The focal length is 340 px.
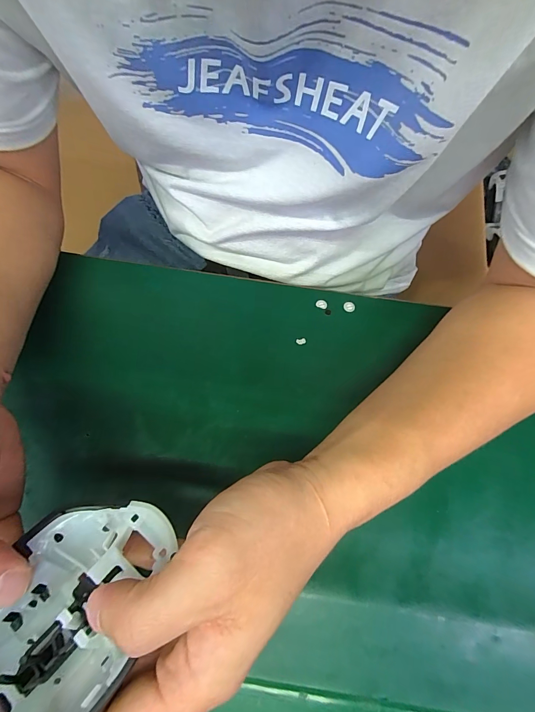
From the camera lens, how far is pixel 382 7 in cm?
16.4

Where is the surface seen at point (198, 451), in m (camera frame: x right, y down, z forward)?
(-0.055, 0.075, 0.267)

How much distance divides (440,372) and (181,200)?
0.276 m

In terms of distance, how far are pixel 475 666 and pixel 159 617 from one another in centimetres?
22.9

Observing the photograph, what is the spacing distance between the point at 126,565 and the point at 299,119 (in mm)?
288

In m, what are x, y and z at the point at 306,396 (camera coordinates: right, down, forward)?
(0.034, 0.035, 0.289)

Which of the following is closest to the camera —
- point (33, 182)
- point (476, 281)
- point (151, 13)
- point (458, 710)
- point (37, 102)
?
point (151, 13)

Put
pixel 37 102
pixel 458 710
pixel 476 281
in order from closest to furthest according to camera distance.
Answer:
1. pixel 458 710
2. pixel 37 102
3. pixel 476 281

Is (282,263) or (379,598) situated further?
(282,263)

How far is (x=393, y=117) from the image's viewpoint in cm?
19.1

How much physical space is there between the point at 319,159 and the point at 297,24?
0.246ft

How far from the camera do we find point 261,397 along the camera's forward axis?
28.9 centimetres

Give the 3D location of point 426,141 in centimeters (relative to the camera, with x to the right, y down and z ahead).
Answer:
(8.6, -11.7, 18.4)

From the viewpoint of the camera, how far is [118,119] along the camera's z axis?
0.256 meters

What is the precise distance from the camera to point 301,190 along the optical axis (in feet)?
0.833

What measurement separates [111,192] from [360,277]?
602 mm

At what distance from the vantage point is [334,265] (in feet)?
1.177

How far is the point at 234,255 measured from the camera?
356 mm

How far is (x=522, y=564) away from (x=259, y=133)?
14.60 inches

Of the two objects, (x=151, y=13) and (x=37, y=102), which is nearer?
(x=151, y=13)

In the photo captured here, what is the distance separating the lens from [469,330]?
23.7cm

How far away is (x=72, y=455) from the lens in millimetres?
260

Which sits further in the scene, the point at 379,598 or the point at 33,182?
the point at 33,182
